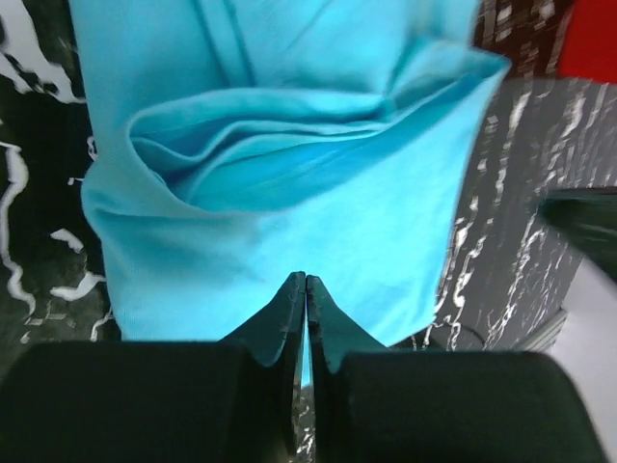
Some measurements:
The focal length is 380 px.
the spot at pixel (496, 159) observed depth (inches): 12.1
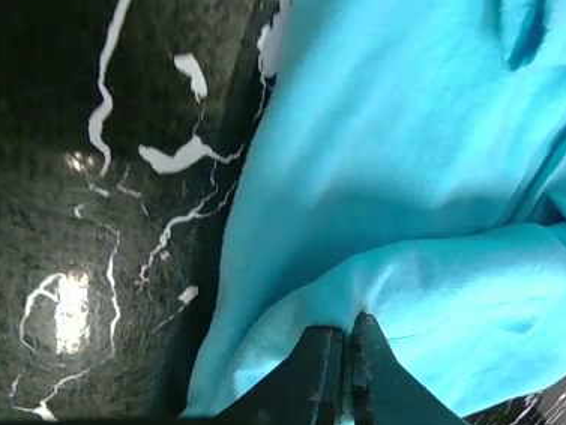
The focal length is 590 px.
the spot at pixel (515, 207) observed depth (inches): 7.6
